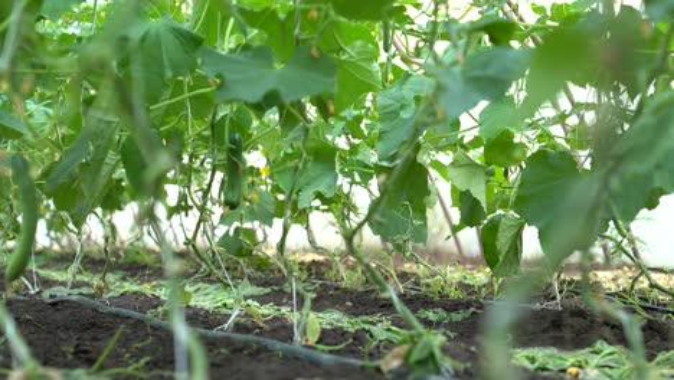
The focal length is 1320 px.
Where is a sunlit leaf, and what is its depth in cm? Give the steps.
Pixel: (270, 77)
Opposite edges: (206, 72), (334, 77)
Size in pixels = sqrt((334 - 206)^2 + (77 - 72)^2) = 128 px
True size ≈ 17.3 cm
Distance from the camera = focal length * true size / size in pixels = 1320 * 17.3 / 128 = 178.4 cm
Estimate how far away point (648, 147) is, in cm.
148.2
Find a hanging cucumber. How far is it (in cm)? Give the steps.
Pixel: (26, 219)
Opposite edges: (19, 277), (25, 159)
Size in pixels = sqrt((25 - 19)^2 + (277 - 159)^2) = 118 px
True size ≈ 16.8 cm
Distance from the camera = focal length * true size / size in pixels = 1320 * 16.8 / 118 = 187.9 cm
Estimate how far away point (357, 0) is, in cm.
179.8
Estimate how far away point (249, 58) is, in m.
1.829
